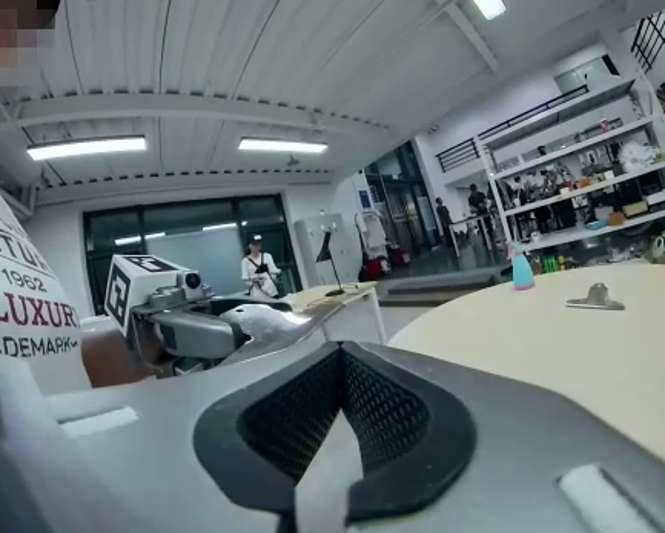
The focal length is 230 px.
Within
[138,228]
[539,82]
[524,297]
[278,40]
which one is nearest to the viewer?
[524,297]

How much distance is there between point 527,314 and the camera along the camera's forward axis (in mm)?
578

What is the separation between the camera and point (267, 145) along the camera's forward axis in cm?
227.4

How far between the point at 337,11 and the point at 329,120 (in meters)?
1.447

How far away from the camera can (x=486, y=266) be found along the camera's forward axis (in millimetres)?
3135

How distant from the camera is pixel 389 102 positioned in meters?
2.457

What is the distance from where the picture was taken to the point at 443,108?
2532 mm

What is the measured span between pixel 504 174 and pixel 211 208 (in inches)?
169.27

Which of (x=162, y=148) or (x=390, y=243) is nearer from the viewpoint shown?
(x=162, y=148)

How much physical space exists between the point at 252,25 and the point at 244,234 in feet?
10.706

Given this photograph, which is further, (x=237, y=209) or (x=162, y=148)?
(x=237, y=209)

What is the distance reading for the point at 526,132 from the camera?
1.799m

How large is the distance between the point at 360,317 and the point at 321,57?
330.9 centimetres

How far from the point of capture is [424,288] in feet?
11.103

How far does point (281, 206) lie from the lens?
169.45 inches

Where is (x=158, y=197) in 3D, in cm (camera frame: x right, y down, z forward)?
(-273.8, -97.1, 305.4)

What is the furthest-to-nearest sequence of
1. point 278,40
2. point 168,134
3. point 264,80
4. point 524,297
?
point 168,134
point 264,80
point 278,40
point 524,297

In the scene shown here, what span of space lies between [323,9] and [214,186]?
301.8cm

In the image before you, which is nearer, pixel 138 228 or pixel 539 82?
pixel 138 228

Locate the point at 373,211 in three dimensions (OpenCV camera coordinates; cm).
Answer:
(89.6, -117.7, 482.3)

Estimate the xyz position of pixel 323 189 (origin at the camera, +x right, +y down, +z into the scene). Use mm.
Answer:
(-195, -1539, 4479)

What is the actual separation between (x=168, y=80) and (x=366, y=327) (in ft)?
11.182

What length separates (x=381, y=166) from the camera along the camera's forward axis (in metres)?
4.976
